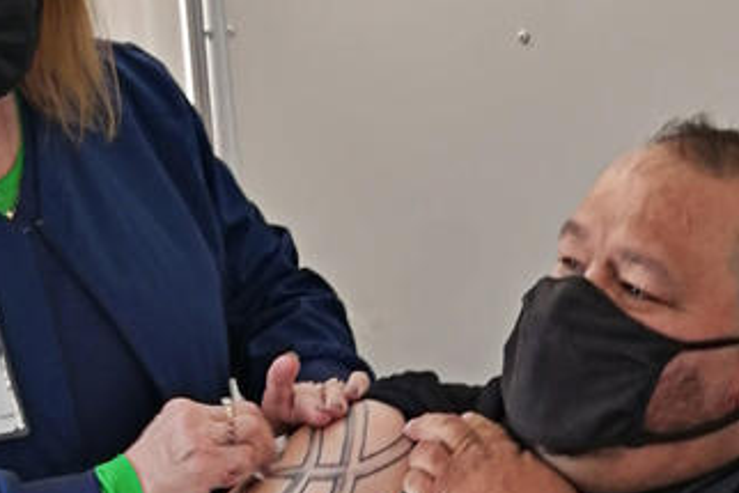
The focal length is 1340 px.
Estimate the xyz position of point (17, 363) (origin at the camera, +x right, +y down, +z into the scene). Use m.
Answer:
(-0.36, 0.12, 1.35)

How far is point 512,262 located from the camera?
262cm

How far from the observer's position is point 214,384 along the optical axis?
60.4 inches

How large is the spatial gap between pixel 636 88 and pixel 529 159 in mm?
252

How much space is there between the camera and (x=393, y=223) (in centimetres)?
269

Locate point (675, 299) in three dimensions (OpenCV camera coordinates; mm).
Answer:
(278, 47, 1229)

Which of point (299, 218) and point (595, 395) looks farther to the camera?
point (299, 218)

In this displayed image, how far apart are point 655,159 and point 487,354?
146cm

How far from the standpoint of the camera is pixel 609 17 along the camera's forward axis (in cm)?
237

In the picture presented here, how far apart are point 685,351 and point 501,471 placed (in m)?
0.20

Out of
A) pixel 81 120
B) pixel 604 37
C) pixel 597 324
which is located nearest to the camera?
pixel 597 324

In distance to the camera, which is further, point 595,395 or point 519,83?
point 519,83

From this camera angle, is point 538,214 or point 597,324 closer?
point 597,324

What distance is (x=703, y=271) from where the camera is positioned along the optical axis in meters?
1.23

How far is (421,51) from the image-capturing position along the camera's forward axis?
2.55 metres

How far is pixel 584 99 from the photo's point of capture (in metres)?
2.45

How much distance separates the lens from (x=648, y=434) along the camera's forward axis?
4.07 ft

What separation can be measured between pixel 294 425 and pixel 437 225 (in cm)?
125

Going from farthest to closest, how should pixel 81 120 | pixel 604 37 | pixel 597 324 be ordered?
pixel 604 37 > pixel 81 120 > pixel 597 324

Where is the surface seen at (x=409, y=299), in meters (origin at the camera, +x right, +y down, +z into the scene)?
(0.08, 0.11, 2.72)

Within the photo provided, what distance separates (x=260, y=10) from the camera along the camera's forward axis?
8.66ft

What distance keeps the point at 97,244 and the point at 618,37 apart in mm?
1256

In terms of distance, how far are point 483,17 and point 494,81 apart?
0.40 ft
